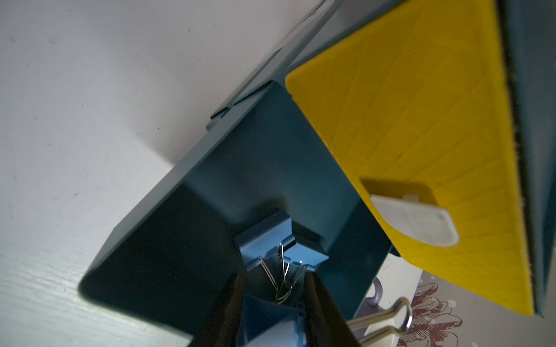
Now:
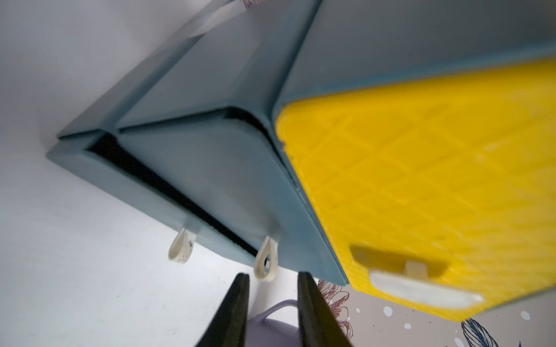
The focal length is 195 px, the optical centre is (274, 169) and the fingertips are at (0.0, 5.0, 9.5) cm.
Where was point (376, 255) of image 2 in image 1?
[381, 187]
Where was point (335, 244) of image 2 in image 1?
[350, 178]
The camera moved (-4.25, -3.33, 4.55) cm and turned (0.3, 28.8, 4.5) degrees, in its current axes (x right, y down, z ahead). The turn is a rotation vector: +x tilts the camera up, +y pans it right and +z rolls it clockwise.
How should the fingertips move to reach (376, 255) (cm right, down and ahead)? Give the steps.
Same point in image 1: (381, 187)
Lens distortion: small
Corrected for the turn = (381, 187) rotated by (-0.3, -28.8, -4.5) degrees = (275, 182)
Shift in x = 275 − 376 = -101 px
Pixels from centre = 275 − 274 = 1 px
Depth = (focal length × move right − pixels from centre × move ahead) ÷ shift = (195 × (-4.25) − 1 × 4.55) ÷ (-101) = (-828.75 − 4.55) ÷ (-101) = -833.3 ÷ (-101) = 8.3 cm
Right of the camera ≈ 4.3 cm
Down from the camera ≈ 3.4 cm
From the fingertips = (right, down, depth) − fingertips = (4.3, 3.4, 8.3) − (0.0, 5.0, 9.5) = (4.3, -1.6, -1.2) cm
Would closing now pinch that exact spot? no
